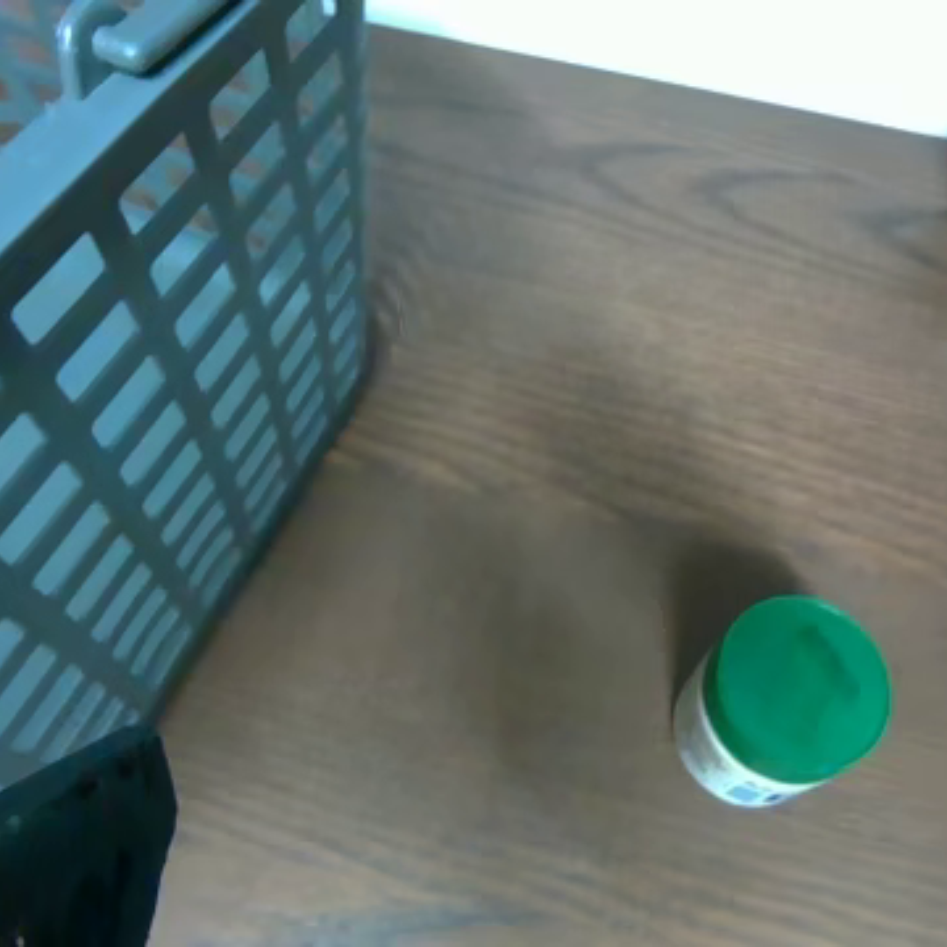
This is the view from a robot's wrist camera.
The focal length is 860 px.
<question>Set the gripper width for the green-lidded white-labelled jar: how wide is it? Answer in a sentence.</question>
<answer>The green-lidded white-labelled jar is approximately 6.0 centimetres in width.</answer>
<question>How far is the green-lidded white-labelled jar from where the picture was taken? Answer in a sentence.</question>
<answer>Seen from the camera, the green-lidded white-labelled jar lies at a depth of 30.7 centimetres.</answer>
